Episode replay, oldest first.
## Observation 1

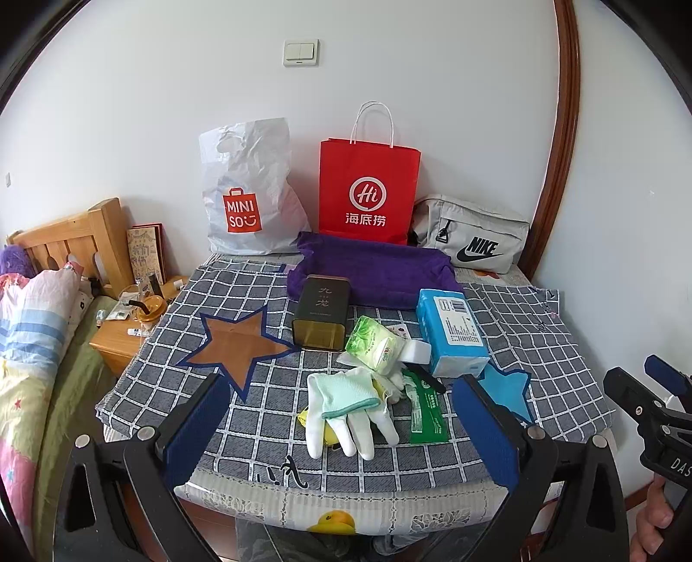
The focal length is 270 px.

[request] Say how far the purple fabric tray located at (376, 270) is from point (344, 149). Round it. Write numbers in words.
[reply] twenty-nine centimetres
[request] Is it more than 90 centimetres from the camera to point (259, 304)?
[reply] no
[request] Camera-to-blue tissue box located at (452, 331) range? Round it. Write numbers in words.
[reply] thirty-nine centimetres
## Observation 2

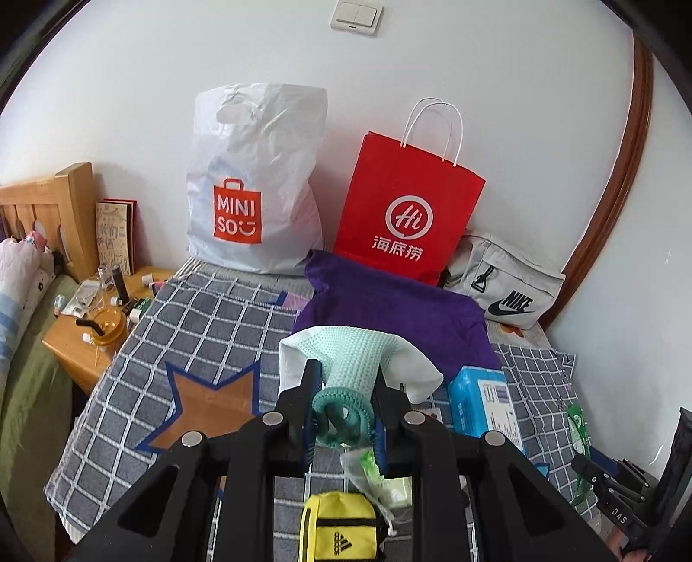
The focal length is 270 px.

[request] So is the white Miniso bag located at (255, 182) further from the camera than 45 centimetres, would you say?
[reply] no
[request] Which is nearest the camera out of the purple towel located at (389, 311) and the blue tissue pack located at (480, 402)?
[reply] the blue tissue pack
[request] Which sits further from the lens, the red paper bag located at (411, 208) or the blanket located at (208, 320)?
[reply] the red paper bag
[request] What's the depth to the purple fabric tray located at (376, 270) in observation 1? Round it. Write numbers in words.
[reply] sixty centimetres
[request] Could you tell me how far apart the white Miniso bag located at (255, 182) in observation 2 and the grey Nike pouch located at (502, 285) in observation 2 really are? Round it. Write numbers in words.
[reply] fifty-two centimetres
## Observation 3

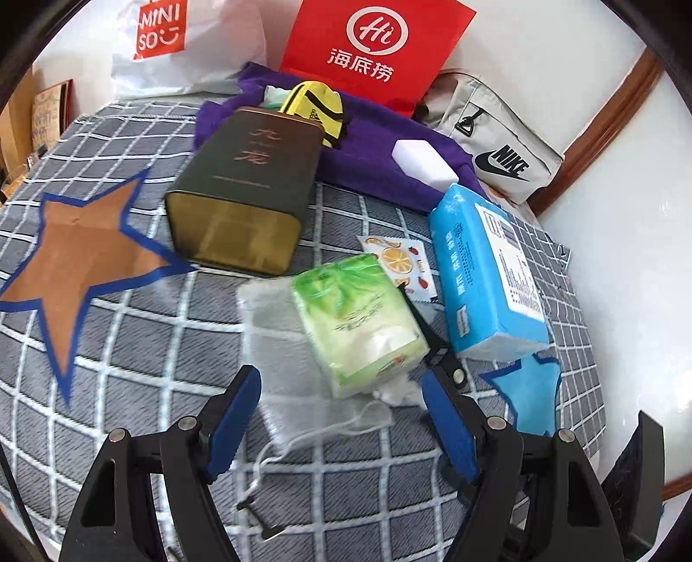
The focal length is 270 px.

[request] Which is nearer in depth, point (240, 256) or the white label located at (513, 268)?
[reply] point (240, 256)
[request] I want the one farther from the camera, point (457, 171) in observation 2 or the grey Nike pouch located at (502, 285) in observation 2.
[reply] the grey Nike pouch located at (502, 285) in observation 2
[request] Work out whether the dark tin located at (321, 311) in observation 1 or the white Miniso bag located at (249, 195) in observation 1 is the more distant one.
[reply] the white Miniso bag
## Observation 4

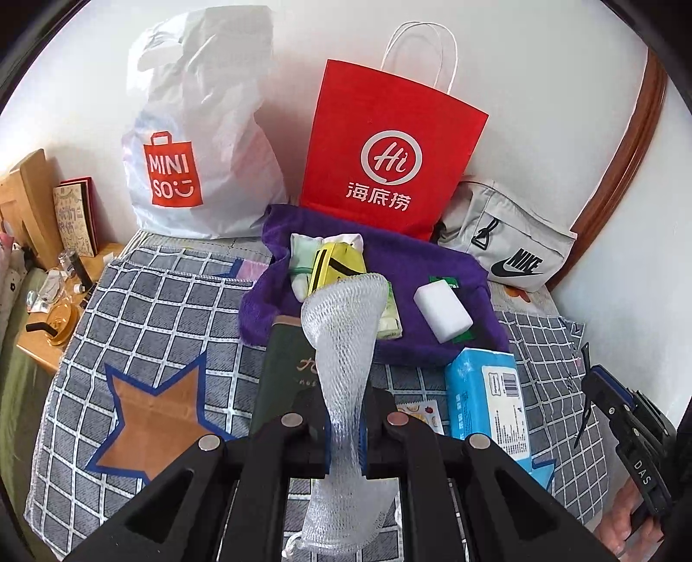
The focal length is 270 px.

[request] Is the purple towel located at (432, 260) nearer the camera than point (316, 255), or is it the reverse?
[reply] point (316, 255)
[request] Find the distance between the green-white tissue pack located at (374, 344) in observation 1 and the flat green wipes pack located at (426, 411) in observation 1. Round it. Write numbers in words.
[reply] twelve centimetres
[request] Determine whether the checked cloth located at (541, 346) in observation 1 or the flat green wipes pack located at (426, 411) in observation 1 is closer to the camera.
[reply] the flat green wipes pack
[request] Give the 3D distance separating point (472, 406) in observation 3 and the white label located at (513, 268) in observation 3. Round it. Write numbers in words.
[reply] seventeen centimetres
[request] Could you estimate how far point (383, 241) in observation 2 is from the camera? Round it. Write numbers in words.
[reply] forty-eight centimetres
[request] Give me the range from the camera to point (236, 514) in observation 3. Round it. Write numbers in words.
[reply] ten centimetres
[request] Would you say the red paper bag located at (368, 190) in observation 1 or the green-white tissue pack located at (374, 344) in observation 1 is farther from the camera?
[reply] the red paper bag
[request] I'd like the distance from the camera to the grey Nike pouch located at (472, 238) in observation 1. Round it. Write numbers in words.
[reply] sixty-one centimetres
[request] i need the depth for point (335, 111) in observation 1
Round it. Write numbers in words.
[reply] fifty-six centimetres
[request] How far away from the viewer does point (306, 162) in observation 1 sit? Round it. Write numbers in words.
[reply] sixty-four centimetres
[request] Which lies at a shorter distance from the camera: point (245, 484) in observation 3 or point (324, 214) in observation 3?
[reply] point (245, 484) in observation 3
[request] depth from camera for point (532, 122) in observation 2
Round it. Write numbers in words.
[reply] thirty-eight centimetres
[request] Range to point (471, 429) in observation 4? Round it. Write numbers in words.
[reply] twenty-three centimetres
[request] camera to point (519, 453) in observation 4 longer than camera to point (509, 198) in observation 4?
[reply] no
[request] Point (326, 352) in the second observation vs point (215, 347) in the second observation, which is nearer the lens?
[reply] point (326, 352) in the second observation
